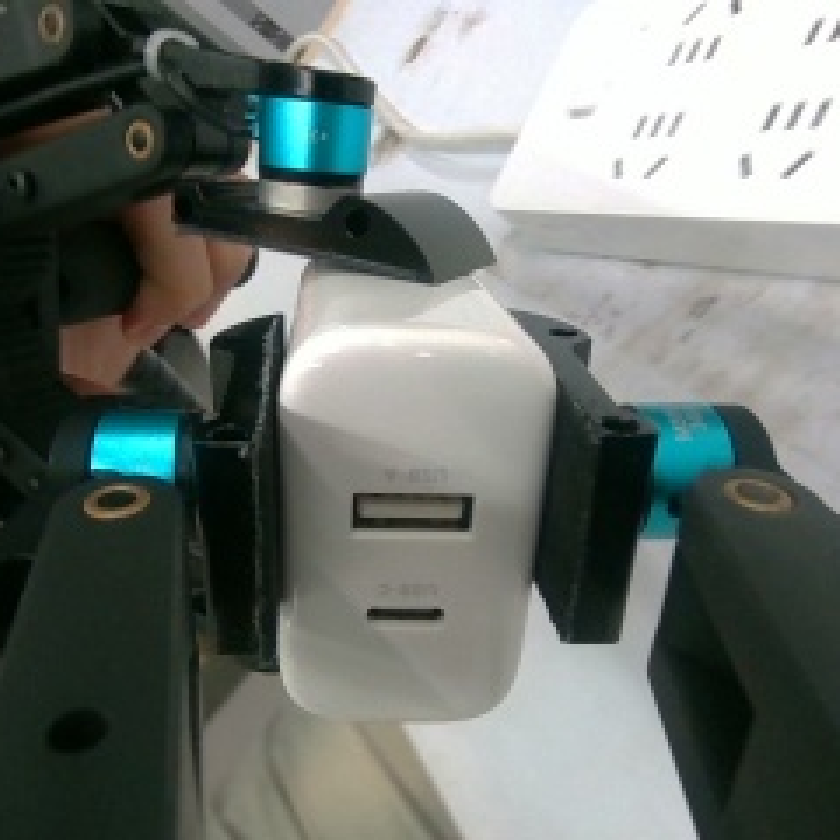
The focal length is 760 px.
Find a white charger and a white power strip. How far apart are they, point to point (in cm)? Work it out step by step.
White charger: pixel (418, 379), depth ≈ 7.8 cm
White power strip: pixel (831, 138), depth ≈ 18.3 cm
Gap in the image plane ≈ 13.0 cm
Depth gap = 18.3 - 7.8 = 10.5 cm
Straight-line distance = sqrt(gap in the image plane^2 + depth gap^2) = sqrt(13.0^2 + 10.5^2) = 16.7 cm
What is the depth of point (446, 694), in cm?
9.9
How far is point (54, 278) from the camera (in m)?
0.15
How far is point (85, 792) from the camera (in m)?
0.04
